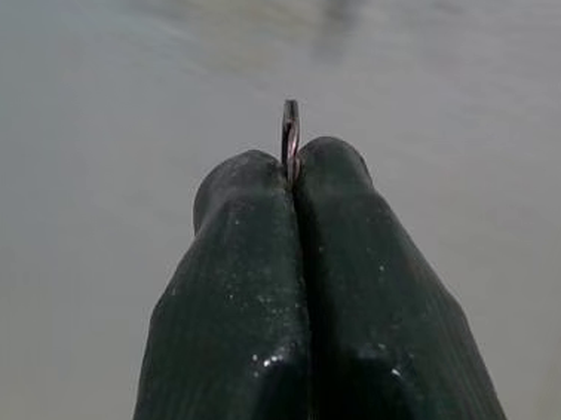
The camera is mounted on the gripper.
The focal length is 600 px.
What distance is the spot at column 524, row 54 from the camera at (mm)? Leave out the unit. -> 263
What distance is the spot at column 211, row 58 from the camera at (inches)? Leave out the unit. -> 11.2
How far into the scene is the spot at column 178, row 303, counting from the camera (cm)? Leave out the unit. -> 6.4
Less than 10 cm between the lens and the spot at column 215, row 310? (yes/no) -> yes
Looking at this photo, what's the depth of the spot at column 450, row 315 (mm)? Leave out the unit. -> 66
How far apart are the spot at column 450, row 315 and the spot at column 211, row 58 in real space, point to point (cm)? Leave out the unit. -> 24.0
